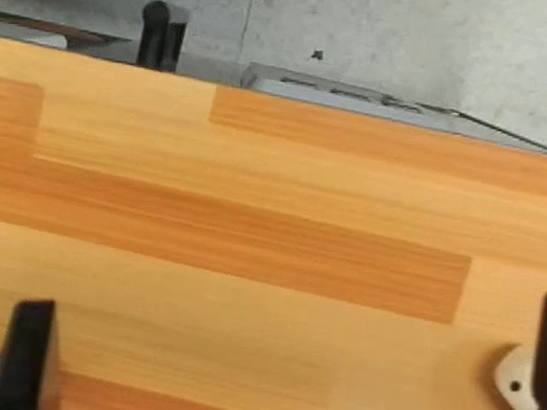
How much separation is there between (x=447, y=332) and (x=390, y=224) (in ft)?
0.181

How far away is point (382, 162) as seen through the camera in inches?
14.98

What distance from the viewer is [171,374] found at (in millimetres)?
399

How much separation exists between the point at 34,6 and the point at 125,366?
657 millimetres

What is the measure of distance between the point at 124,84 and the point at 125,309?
0.101 meters

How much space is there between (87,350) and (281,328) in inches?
3.52

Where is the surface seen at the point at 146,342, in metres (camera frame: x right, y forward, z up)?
(-0.058, 0.396, -0.062)

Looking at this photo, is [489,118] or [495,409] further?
[489,118]

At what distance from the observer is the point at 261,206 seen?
38.4 centimetres

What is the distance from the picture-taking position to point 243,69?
97.4cm

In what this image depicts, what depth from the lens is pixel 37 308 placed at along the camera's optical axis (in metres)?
0.145

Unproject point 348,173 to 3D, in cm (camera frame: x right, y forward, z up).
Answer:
(3.0, 38.1, 1.3)

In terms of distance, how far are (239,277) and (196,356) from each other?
1.67 inches

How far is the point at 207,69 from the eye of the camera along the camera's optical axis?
3.173 feet

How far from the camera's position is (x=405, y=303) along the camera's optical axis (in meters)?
0.394

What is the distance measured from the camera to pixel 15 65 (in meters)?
0.368

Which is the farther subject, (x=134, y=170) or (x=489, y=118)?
(x=489, y=118)

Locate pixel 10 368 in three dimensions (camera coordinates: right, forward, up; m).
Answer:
(-0.038, 0.124, -0.024)

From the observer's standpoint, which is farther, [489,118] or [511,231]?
[489,118]

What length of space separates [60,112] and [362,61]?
647 mm

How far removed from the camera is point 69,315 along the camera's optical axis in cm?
39.2
